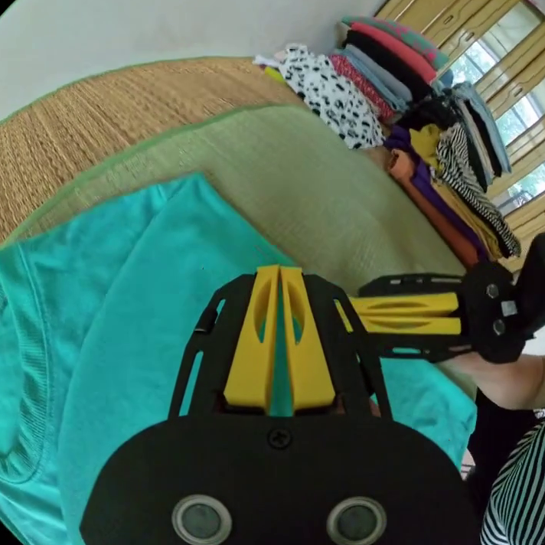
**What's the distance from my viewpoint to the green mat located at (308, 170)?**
Approx. 34 centimetres.

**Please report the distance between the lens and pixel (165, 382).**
Approx. 14 centimetres.

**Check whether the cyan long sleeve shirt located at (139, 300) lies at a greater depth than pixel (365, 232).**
No.

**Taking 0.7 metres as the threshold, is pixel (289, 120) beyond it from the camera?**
No.

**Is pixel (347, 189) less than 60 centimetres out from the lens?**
Yes.

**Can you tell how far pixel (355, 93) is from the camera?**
Approx. 53 centimetres.

